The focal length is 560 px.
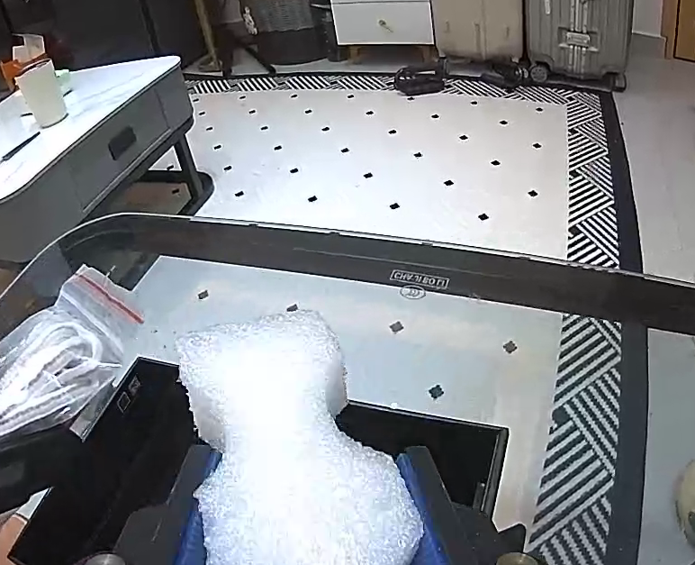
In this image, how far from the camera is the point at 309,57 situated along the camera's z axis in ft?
6.383

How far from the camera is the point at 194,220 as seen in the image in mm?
469

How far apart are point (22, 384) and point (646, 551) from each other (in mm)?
732

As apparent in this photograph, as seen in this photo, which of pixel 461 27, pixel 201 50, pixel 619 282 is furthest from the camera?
pixel 201 50

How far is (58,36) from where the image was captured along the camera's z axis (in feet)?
6.787

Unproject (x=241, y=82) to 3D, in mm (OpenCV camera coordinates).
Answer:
(-376, -739, 1914)

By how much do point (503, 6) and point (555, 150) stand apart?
0.574 metres

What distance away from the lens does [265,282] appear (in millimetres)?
1014

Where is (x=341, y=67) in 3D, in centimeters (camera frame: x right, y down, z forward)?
(-1.2, -77.1, 187.7)

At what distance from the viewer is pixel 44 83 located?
3.068ft

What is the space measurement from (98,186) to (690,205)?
4.189 feet

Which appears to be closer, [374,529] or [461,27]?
[374,529]

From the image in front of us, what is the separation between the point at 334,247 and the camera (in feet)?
1.388

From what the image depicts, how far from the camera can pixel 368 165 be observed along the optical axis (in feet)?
4.396

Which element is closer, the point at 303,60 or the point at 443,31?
the point at 443,31

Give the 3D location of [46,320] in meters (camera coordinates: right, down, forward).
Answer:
(-0.100, 0.011, 0.164)

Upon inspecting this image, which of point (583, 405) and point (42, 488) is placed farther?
point (583, 405)

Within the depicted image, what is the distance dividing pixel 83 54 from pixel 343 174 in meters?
1.568

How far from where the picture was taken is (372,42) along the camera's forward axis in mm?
1783

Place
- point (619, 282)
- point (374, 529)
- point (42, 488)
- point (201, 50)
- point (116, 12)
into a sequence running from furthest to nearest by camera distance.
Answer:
point (201, 50) > point (116, 12) > point (619, 282) > point (42, 488) > point (374, 529)

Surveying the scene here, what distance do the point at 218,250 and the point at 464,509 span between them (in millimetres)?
395

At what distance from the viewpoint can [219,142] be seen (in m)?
1.553

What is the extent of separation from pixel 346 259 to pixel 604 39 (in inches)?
59.30
